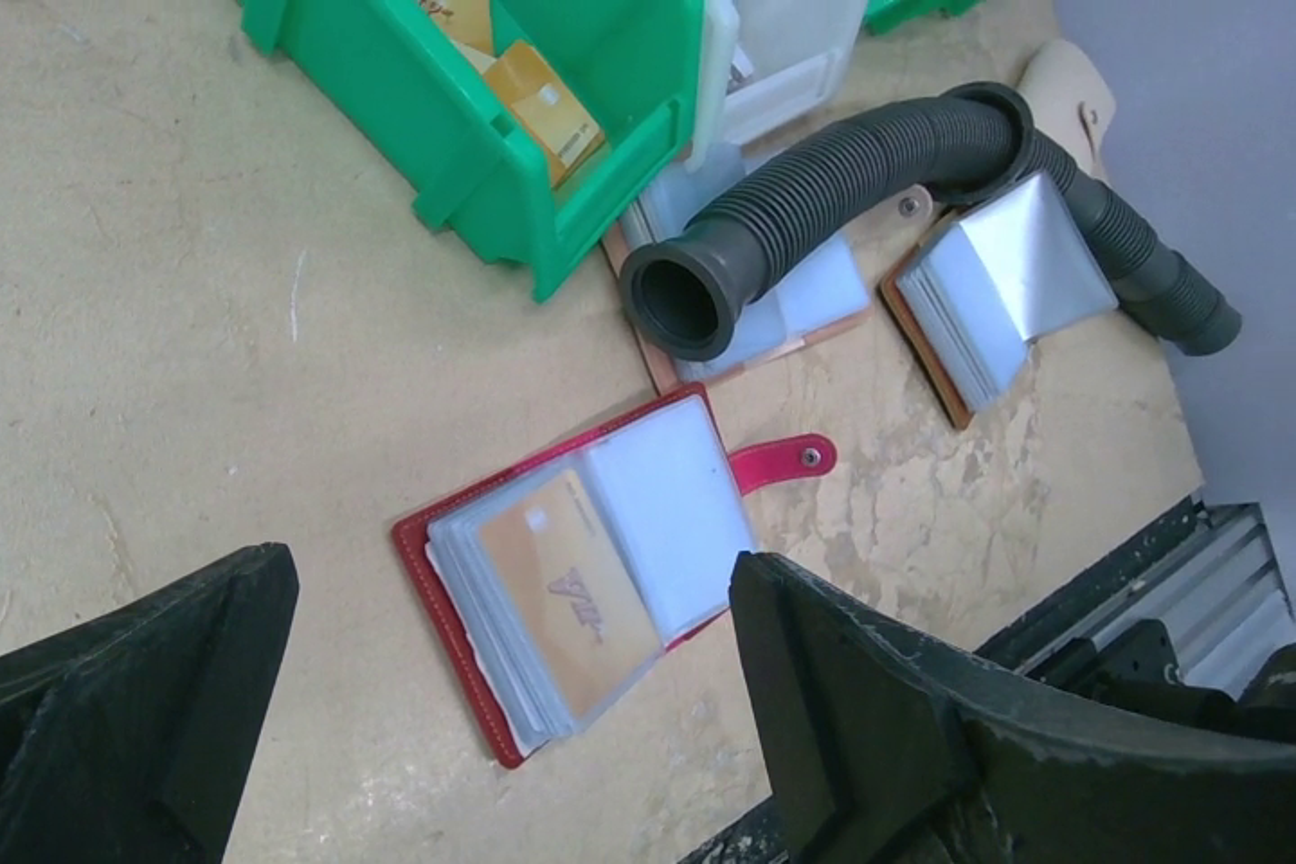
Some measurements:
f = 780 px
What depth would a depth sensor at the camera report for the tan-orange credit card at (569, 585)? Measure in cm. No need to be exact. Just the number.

31

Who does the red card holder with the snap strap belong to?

The photo doesn't show who owns the red card holder, so I can't tell.

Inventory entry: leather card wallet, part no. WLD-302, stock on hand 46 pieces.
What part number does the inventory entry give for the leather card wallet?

The entry gives the part number as WLD-302.

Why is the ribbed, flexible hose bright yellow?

It isn't yellow; the ribbed hose is black or dark grey.

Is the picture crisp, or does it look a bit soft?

It looks a bit soft, with fine details such as small print hard to make out.

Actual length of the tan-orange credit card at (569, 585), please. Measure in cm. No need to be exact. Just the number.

9

